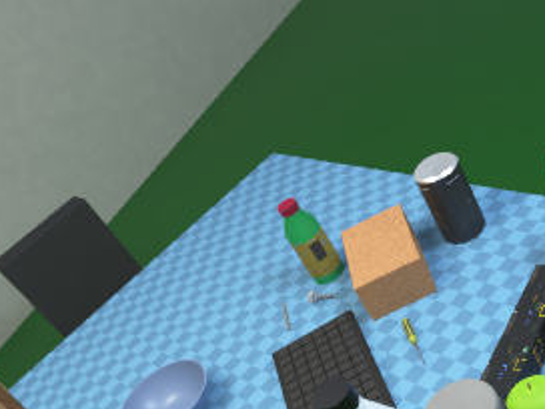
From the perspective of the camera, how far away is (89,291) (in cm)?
258.7

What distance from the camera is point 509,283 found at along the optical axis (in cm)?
100.6

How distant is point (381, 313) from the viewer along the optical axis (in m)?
1.083

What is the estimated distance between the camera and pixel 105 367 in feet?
4.457

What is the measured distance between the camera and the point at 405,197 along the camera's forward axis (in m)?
1.304

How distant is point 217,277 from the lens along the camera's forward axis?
140.9 centimetres
